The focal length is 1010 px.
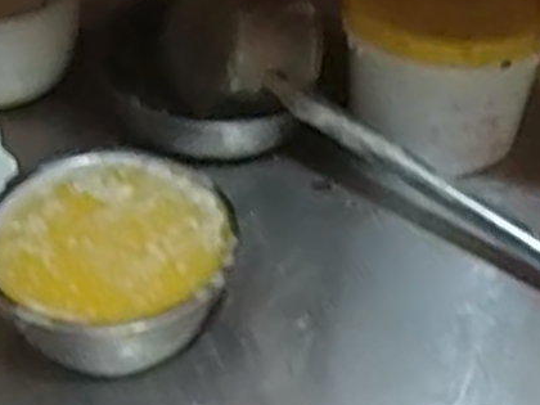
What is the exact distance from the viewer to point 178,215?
78.3 centimetres

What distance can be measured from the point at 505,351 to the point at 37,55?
0.52 metres

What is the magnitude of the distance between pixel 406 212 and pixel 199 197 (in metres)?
0.20

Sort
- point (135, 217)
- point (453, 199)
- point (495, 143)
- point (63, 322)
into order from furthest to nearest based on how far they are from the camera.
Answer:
point (495, 143) → point (453, 199) → point (135, 217) → point (63, 322)

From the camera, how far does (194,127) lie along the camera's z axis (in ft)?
2.97

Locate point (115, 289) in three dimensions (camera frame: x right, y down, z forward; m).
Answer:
(-0.107, 0.060, 0.700)

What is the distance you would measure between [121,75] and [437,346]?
0.41 metres

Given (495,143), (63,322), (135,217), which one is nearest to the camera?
(63,322)

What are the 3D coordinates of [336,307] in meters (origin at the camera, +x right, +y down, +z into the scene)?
(0.055, 0.087, 0.836)

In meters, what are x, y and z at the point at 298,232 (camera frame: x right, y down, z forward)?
(0.026, 0.026, 0.907)

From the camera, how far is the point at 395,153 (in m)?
0.88

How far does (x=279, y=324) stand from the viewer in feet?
2.68

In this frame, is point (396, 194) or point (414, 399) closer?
point (414, 399)

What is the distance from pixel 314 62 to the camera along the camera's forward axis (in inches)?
36.80

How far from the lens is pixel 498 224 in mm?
843

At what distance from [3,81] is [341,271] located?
1.291 ft

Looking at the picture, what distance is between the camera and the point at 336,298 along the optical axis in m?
0.84

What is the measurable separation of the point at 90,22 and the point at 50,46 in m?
0.05

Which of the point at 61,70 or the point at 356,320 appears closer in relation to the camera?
the point at 356,320

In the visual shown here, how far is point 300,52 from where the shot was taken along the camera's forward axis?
3.043 ft

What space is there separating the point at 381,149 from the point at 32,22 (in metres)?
0.35

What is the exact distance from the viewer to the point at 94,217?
78.2cm

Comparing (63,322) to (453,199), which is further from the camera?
(453,199)
